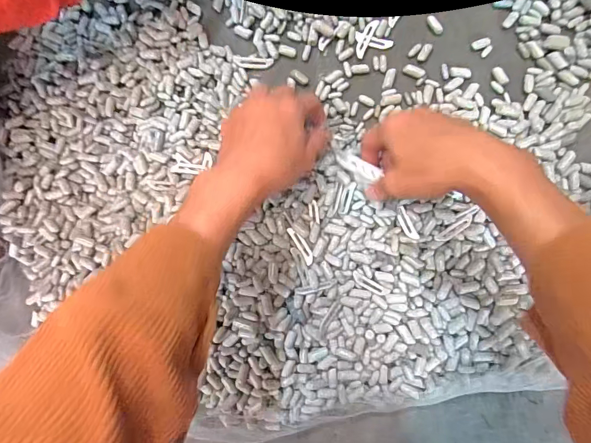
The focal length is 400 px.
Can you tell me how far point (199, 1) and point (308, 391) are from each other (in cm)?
41.6

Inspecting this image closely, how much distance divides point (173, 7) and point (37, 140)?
20.0 centimetres

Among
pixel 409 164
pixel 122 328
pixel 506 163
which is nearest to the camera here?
pixel 122 328

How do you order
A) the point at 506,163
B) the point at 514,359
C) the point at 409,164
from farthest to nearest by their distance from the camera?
the point at 514,359 → the point at 409,164 → the point at 506,163

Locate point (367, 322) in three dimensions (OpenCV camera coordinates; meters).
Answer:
(0.069, 0.096, 0.385)

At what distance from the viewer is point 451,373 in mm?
380

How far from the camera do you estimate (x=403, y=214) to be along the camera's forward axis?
38.1 cm

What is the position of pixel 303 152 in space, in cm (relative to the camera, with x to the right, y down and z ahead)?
(0.7, -5.5, 31.9)

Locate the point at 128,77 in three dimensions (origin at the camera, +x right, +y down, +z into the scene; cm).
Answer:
(-17.3, -15.0, 41.8)

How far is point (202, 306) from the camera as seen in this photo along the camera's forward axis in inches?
9.86

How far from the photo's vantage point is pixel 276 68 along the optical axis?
0.416 metres

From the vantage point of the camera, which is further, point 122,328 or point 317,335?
point 317,335

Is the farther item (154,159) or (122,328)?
(154,159)

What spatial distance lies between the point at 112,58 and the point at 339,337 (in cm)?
37.0

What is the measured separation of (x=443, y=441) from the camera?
39.5cm

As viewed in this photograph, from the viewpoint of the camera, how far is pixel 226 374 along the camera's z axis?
0.395 m

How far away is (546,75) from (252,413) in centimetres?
43.5

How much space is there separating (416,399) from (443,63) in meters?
0.329

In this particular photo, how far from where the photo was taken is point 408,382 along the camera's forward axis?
0.382m

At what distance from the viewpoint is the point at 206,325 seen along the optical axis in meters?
0.254

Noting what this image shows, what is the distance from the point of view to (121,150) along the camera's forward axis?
0.419 metres

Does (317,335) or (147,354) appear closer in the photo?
(147,354)

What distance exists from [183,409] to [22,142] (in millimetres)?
348
